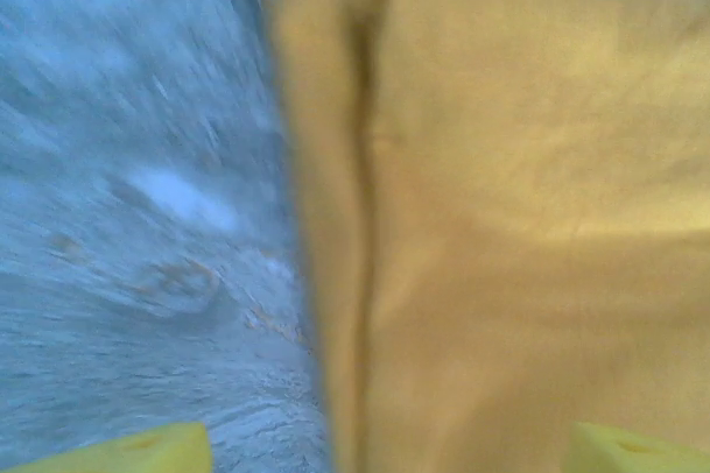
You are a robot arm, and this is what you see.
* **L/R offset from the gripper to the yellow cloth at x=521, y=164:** 51mm to the right
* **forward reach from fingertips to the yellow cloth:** 104mm
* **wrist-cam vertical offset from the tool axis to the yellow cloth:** 36mm up
